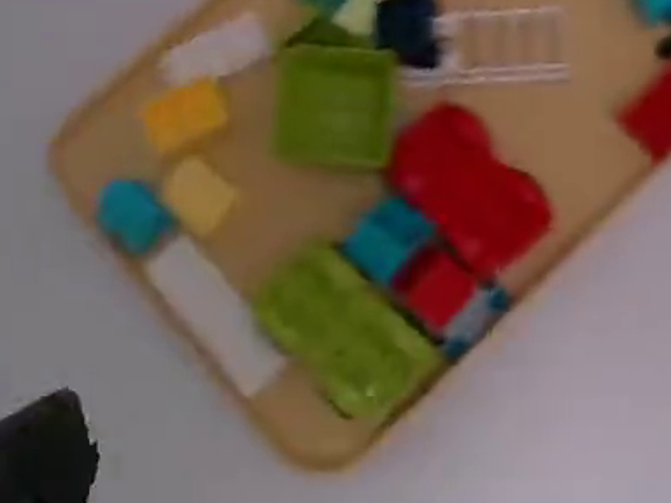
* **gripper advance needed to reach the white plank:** 24.1 centimetres
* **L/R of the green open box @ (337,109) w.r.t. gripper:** left
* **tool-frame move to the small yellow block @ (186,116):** left 13.6 centimetres, down 6.9 centimetres, forward 30.1 centimetres
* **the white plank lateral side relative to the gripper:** left
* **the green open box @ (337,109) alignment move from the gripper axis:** left 4.6 centimetres, down 5.9 centimetres
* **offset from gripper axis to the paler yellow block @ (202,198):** left 12.5 centimetres, down 11.0 centimetres
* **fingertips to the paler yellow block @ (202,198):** 32.2 centimetres
